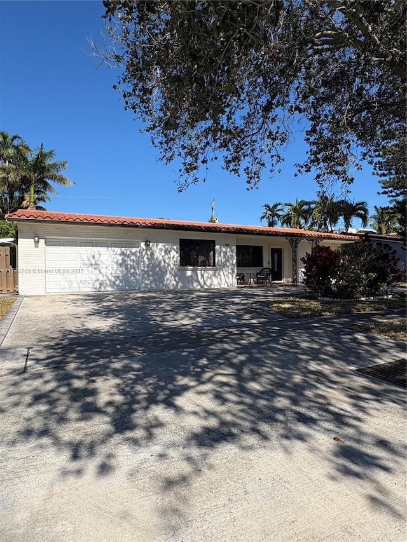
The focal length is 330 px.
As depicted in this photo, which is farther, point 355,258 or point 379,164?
point 355,258

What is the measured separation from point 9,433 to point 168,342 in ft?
10.6

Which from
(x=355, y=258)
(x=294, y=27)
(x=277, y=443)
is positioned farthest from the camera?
(x=355, y=258)

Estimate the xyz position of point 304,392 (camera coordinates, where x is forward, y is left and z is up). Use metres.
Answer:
(3.89, -1.18, -1.43)

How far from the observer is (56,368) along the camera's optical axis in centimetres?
454

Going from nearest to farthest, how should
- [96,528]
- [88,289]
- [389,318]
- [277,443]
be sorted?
1. [96,528]
2. [277,443]
3. [389,318]
4. [88,289]

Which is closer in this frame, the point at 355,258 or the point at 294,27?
the point at 294,27

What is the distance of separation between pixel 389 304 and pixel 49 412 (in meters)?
10.3

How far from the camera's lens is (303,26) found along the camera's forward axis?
237 inches

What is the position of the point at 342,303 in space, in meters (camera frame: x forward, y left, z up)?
(10.62, -4.46, -1.04)

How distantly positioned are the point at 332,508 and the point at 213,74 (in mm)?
5631

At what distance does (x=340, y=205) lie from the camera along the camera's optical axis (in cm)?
929

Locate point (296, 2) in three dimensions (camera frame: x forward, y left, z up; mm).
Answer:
(5512, -1550, 4464)

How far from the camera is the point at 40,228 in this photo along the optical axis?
13344mm

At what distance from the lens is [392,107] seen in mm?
7312

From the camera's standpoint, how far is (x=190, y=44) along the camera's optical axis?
13.9ft

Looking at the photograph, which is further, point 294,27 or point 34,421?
point 294,27

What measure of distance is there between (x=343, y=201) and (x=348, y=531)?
7.63 meters

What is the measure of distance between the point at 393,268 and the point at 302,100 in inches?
305

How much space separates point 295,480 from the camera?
2311 millimetres

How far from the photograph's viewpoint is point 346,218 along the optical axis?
25.1 meters

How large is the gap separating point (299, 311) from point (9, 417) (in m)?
7.34

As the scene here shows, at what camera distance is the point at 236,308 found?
1010cm
